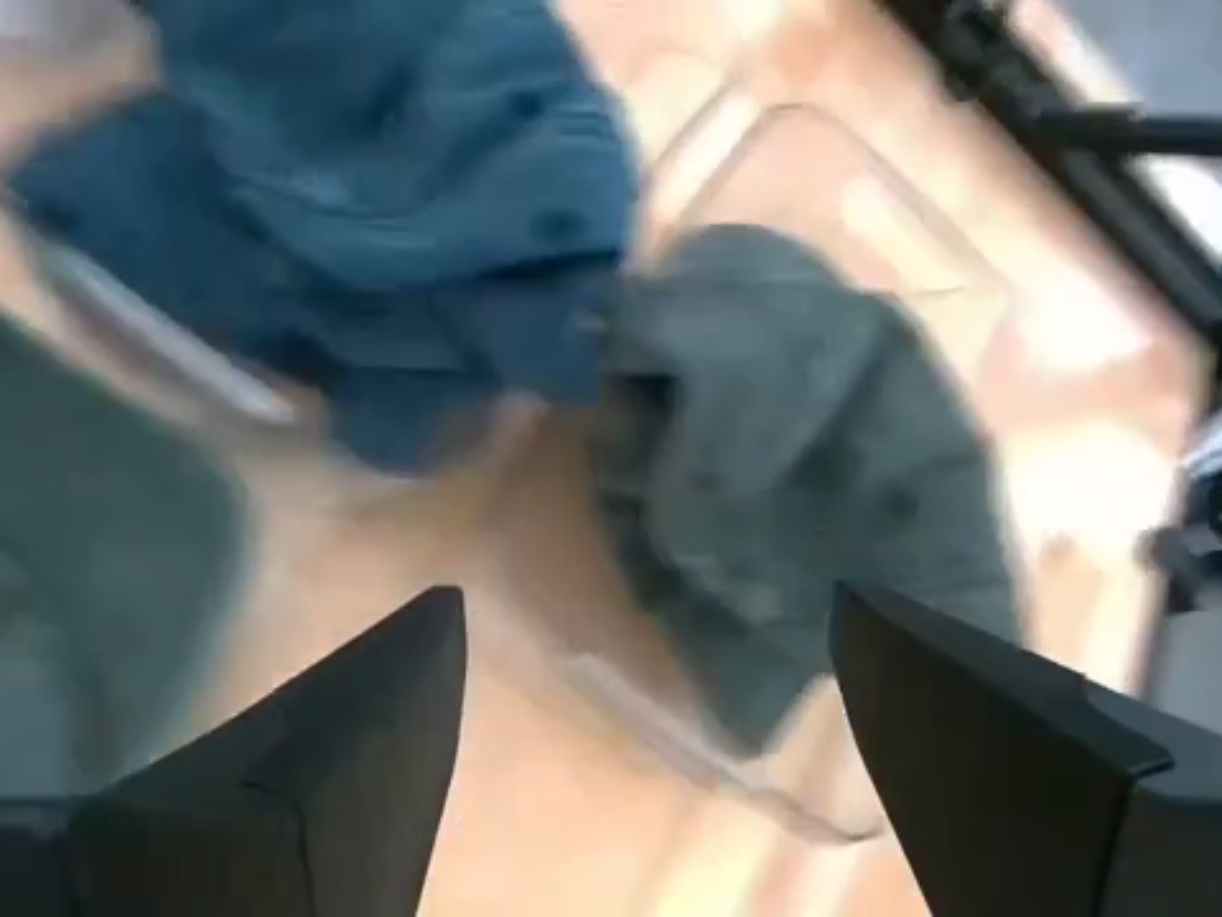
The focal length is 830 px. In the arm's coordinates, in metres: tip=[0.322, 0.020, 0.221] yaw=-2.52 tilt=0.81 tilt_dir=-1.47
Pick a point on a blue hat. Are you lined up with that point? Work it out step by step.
Blue hat: at (355, 205)
Going straight down, the gripper lands at: (312, 699)
Gap right in the picture ≈ -0.022 m (measured in the arm's xy plane; from this camera angle, the point appears right of the landing spot)
Gap up in the picture ≈ 0.129 m
Picture right, in the arm's axes = (cos(yaw), sin(yaw)) = (cos(-2.52), sin(-2.52)) = (-0.813, -0.582)
Picture up, in the arm's axes = (-sin(yaw), cos(yaw)) = (0.582, -0.813)
Move = gap right × picture right + gap up × picture up = -0.022 × (-0.813, -0.582) + 0.129 × (0.582, -0.813) = (0.093, -0.092) m
Target = tip + move = (0.322, 0.020) + (0.093, -0.092) = (0.415, -0.072) m
Distance to move = √(0.093² + (-0.092)²) = 0.131 m
Lined up (within 0.02 m)? 0.131 ≥ 0.02, so no
